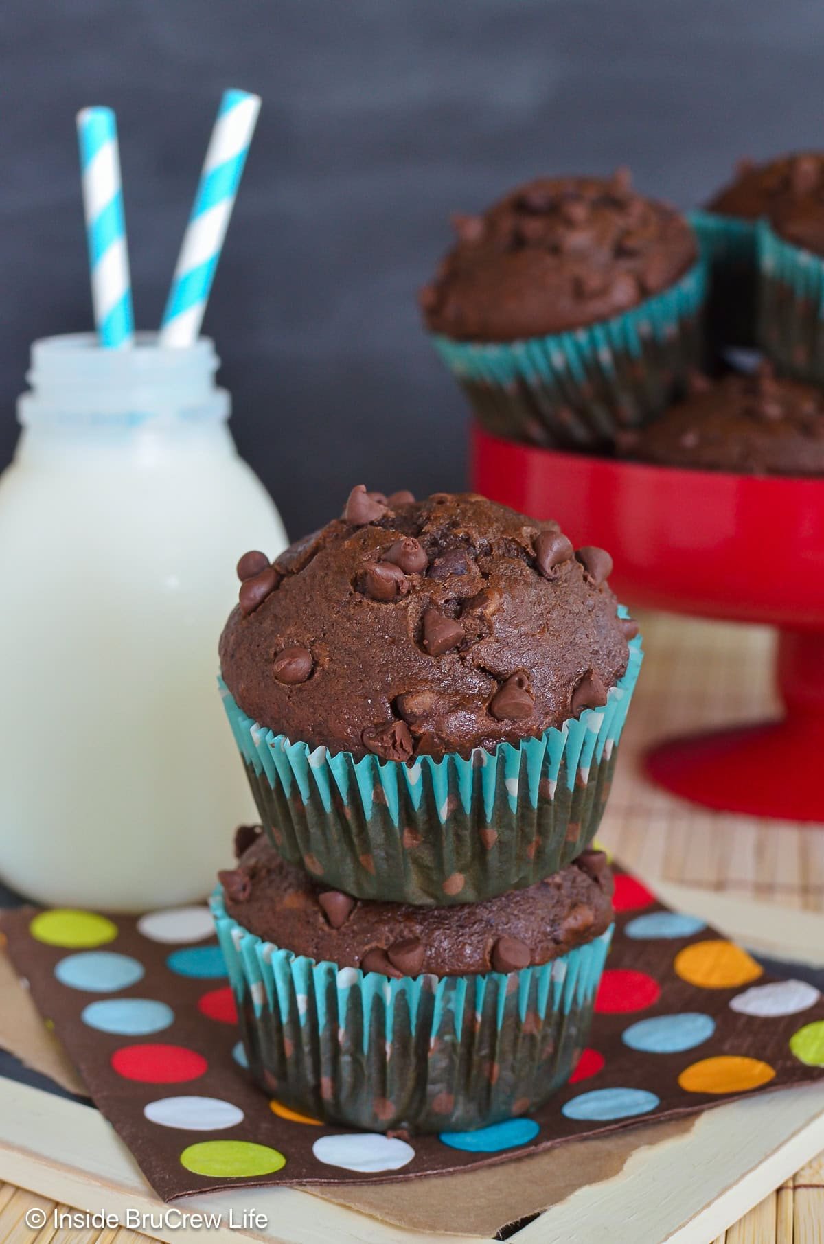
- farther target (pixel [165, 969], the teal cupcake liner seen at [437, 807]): Pixel [165, 969].
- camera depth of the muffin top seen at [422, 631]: 34.0 centimeters.
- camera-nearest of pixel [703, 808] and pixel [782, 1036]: Pixel [782, 1036].
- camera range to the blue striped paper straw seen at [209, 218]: 43.3 centimeters.
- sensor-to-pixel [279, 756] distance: 34.8 centimeters.
